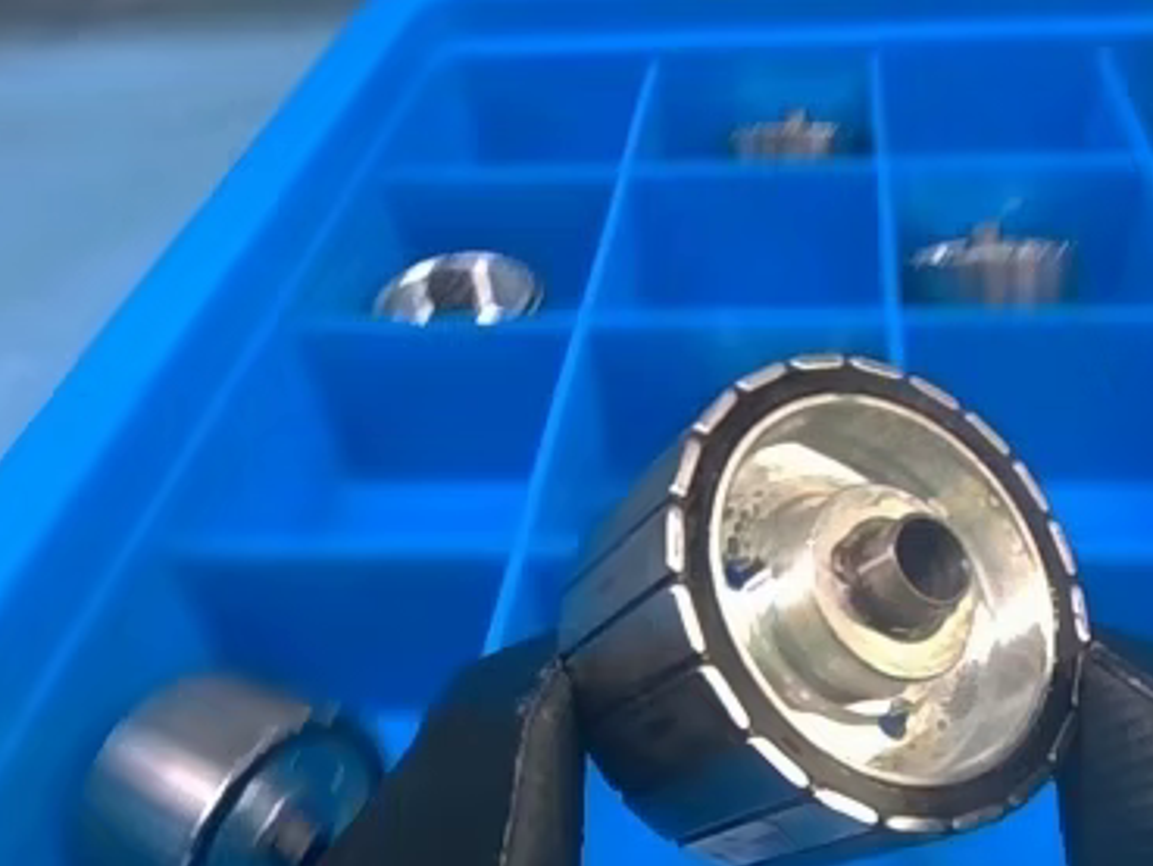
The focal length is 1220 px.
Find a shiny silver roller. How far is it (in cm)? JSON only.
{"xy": [823, 614], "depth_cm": 9.2}
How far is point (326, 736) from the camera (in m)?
0.152
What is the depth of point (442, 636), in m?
0.172
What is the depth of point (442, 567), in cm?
16.9
